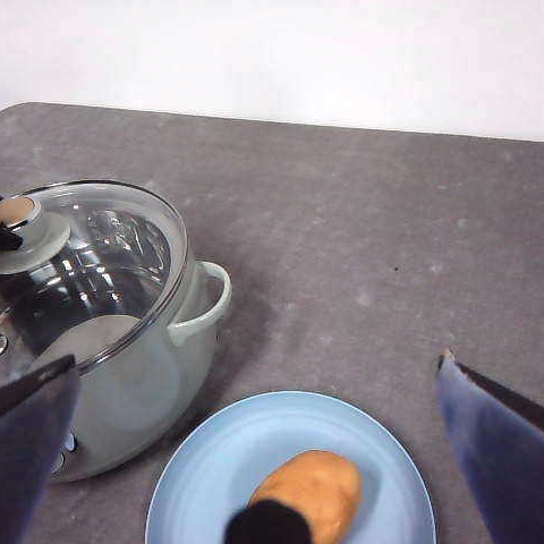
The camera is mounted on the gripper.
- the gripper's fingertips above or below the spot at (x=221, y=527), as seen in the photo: above
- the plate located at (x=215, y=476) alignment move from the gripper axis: 34 mm left, then 226 mm down
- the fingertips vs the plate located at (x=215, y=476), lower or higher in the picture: higher
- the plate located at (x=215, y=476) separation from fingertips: 306 mm
